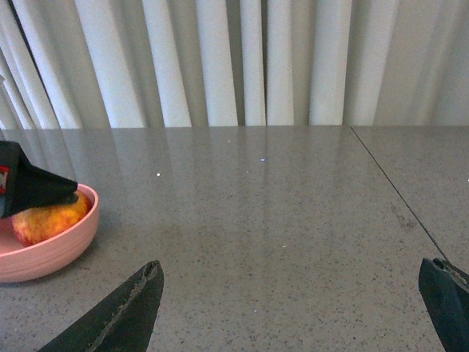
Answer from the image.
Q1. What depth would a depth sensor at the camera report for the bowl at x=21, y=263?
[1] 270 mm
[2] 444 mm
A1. 1

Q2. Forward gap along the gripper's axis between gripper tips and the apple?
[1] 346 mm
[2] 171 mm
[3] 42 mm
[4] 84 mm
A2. 2

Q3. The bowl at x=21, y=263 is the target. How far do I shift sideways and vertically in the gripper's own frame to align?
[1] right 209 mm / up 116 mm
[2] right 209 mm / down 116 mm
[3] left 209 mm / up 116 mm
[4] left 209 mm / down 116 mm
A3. 4

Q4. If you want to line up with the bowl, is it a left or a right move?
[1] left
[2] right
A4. 1

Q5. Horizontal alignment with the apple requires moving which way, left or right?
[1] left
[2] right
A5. 1

